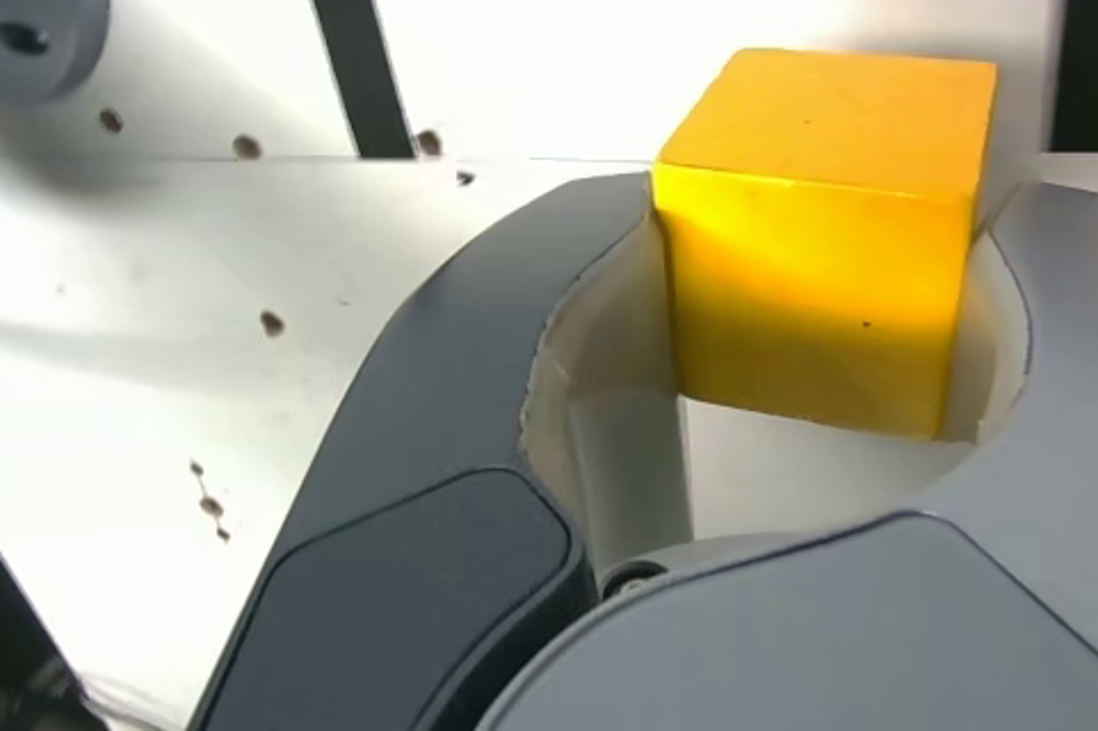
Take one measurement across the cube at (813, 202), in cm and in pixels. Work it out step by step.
True size ≈ 5.5 cm
Edges: (784, 415), (834, 53)
Size in the image = sqrt((834 - 784)^2 + (415 - 53)^2) = 365 px
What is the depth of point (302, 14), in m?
0.246
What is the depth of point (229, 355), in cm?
32.4
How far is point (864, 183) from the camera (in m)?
0.103
